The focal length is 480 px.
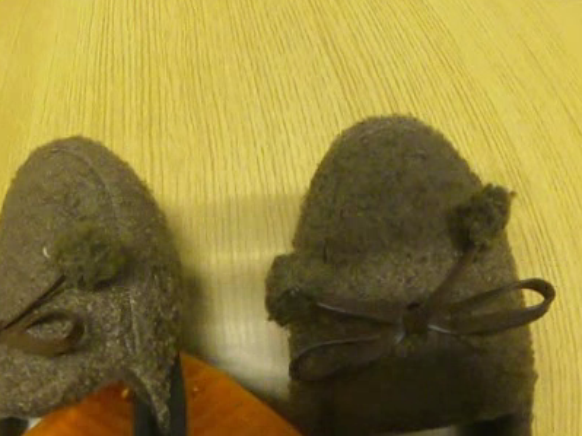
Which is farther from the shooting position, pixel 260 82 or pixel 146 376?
pixel 260 82

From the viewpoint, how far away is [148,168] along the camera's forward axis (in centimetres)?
25.2

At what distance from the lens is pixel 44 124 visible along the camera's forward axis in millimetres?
270

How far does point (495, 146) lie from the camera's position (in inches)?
9.37

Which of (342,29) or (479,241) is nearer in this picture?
(479,241)

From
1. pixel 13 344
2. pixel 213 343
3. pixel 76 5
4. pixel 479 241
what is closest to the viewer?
pixel 13 344

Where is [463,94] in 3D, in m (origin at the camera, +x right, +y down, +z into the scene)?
(0.100, -0.075, 0.251)

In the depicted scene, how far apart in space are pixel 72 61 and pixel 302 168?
0.186 meters

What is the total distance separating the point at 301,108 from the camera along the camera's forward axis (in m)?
0.258

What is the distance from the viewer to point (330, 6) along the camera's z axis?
28.3 centimetres

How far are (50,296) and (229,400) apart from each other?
0.201ft

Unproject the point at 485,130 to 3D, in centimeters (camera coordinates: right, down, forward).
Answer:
(10.7, -5.0, 24.2)

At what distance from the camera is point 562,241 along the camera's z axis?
8.50 inches

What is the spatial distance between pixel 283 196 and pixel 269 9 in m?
0.150

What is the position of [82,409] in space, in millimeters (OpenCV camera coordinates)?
(-50, 58, 106)

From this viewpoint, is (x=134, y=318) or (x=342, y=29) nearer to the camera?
(x=134, y=318)

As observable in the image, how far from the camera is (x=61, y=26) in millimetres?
305

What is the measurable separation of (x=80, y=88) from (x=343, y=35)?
6.83 inches

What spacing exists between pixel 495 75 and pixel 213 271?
203 millimetres

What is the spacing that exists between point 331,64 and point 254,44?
0.169 feet

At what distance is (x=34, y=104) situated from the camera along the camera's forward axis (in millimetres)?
277

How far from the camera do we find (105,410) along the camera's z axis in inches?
4.26

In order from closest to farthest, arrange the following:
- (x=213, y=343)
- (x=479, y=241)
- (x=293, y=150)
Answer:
(x=479, y=241) < (x=213, y=343) < (x=293, y=150)
